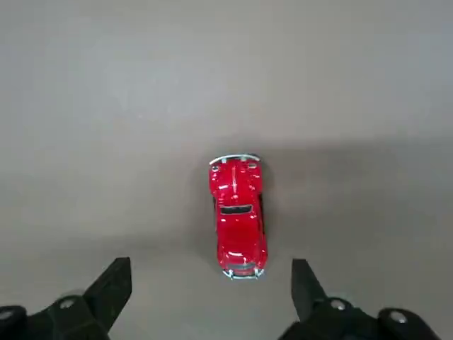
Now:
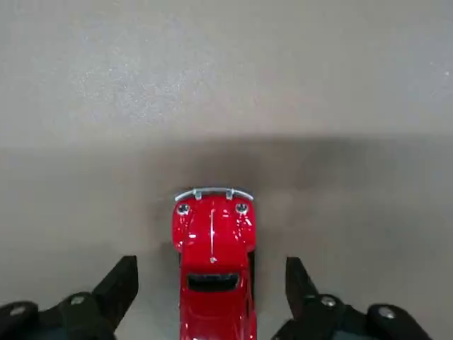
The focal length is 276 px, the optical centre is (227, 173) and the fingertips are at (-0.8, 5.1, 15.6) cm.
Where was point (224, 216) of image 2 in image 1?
[241, 171]
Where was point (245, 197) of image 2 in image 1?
[254, 159]
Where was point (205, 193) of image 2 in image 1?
[228, 158]
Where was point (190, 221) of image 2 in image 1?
[219, 175]
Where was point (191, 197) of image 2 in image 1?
[219, 161]
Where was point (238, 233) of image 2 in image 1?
[251, 181]
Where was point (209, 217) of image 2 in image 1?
[232, 172]
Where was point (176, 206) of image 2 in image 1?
[211, 167]
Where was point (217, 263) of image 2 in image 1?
[238, 199]
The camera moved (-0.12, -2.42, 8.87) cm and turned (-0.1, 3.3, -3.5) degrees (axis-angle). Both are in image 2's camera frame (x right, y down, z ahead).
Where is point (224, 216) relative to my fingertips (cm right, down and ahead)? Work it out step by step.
Match in image 1: (241, 171)
Lens distortion: small
Corrected for the turn = (241, 171) rotated by (0.1, -3.3, 3.5) degrees = (225, 171)
Disparity in y = 171 − 216 = -45 px
Pixels from centre = 171 − 173 = -2 px
Depth = (focal length × move down − pixels from centre × move ahead) / disparity = (276 × (-2.42) − (-2) × 8.87) / (-45) = (-667.92 − (-17.74)) / (-45) = -650.18 / (-45) = 14.4 cm
Right of the camera = (x − centre x) × depth / focal length = (224 − 227) × 14.4 / 276 = -0.2 cm
Down from the camera = (y − centre y) × depth / focal length = (216 − 173) × 14.4 / 276 = 2.2 cm
Offset = (right, down, depth) − fingertips = (-0.2, 2.2, 14.4) − (-0.8, 5.1, 15.6) = (0.6, -2.9, -1.2) cm
Would the fingertips close on that exact spot? no
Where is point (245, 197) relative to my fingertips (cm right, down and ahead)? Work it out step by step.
Match in image 1: (254, 159)
Lens distortion: small
Corrected for the turn = (254, 159) rotated by (0.1, -3.3, 3.5) degrees = (239, 160)
Disparity in y = 160 − 197 = -37 px
Pixels from centre = 160 − 173 = -13 px
Depth = (focal length × move down − pixels from centre × move ahead) / disparity = (276 × (-2.42) − (-13) × 8.87) / (-37) = (-667.92 − (-115.31)) / (-37) = -552.61 / (-37) = 14.9 cm
Right of the camera = (x − centre x) × depth / focal length = (245 − 227) × 14.9 / 276 = 1.0 cm
Down from the camera = (y − centre y) × depth / focal length = (197 − 173) × 14.9 / 276 = 1.3 cm
Offset = (right, down, depth) − fingertips = (1.0, 1.3, 14.9) − (-0.8, 5.1, 15.6) = (1.8, -3.8, -0.7) cm
Would the fingertips close on that exact spot? no
